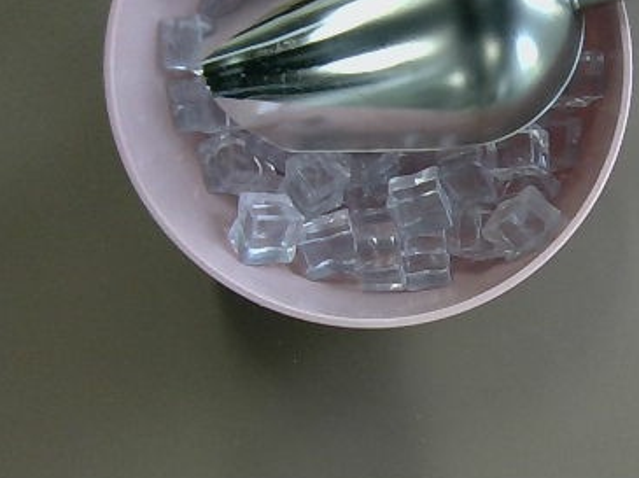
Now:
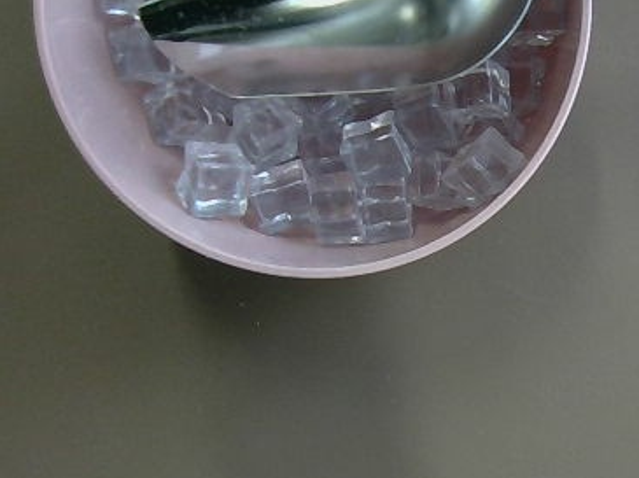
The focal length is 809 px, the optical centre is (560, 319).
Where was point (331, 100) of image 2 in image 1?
[380, 156]
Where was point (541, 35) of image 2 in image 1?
[580, 99]
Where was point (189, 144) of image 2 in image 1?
[244, 194]
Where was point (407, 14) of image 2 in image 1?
[456, 81]
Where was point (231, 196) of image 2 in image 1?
[280, 244]
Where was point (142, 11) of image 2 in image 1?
[204, 68]
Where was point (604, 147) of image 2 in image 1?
[633, 201]
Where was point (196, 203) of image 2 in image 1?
[248, 251]
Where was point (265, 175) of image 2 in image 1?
[311, 224]
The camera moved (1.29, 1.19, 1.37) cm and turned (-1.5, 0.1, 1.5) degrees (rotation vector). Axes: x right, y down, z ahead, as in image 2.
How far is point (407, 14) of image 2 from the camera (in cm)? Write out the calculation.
Match in image 1: (456, 81)
Lens distortion: small
Without the rotation = (456, 81) rotated by (1.5, -0.1, -1.5) degrees = (447, 61)
Shift in y = 61 - 14 = 47 px
Pixels from centre = 61 - 319 = -258 px
Depth = (focal length * move down - pixels from centre * move ahead) / shift = (809 * 1.19 - (-258) * 1.37) / 47 = (962.71 - (-353.46)) / 47 = 1316.17 / 47 = 28.0 cm
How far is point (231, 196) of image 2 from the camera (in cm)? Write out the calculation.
Match in image 1: (280, 244)
Lens distortion: small
Without the rotation = (280, 244) rotated by (1.5, -0.1, -1.5) degrees = (276, 230)
Shift in x = 276 - 231 = 45 px
Pixels from centre = 276 - 560 = -284 px
Depth = (focal length * move right - pixels from centre * move ahead) / shift = (809 * 1.29 - (-284) * 1.37) / 45 = (1043.61 - (-389.08)) / 45 = 1432.69 / 45 = 31.8 cm
